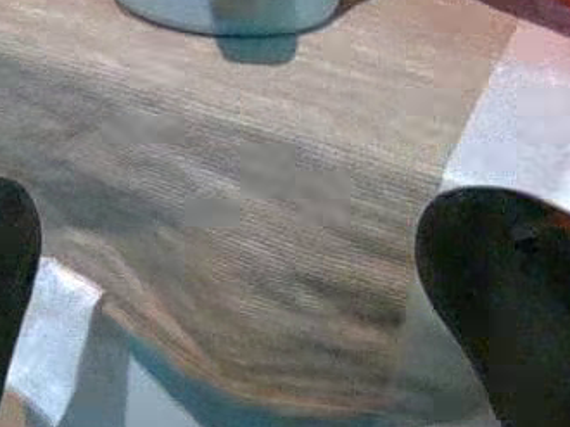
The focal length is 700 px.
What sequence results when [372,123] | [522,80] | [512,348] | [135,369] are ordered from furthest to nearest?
[135,369] → [522,80] → [372,123] → [512,348]

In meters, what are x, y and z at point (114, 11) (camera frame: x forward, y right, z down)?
(0.215, -0.055, -0.065)

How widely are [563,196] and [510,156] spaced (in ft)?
0.053

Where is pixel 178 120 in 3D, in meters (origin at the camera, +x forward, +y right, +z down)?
(0.178, -0.028, -0.024)

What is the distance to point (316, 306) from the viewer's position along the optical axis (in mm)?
180

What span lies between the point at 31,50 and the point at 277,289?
0.097m

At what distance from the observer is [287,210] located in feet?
0.566

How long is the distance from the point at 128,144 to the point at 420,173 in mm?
78

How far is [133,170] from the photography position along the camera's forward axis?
190 mm

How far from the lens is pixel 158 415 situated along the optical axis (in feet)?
0.939

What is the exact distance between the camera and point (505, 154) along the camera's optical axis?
0.554 feet

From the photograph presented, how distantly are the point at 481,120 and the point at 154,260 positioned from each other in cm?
9.8

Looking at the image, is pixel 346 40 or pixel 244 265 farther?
pixel 346 40

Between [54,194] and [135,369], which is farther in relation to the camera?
[135,369]

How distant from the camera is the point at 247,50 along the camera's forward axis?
0.657 ft

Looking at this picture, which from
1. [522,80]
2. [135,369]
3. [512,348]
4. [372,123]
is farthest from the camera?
[135,369]

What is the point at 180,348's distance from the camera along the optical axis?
0.215 metres

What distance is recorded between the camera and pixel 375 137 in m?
0.168

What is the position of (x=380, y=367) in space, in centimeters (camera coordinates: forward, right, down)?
(18.3, 2.3, 3.8)

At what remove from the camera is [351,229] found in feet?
0.548

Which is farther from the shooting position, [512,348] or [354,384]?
[354,384]

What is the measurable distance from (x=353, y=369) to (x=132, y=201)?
75mm

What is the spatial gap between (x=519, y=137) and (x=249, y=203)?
2.64 inches
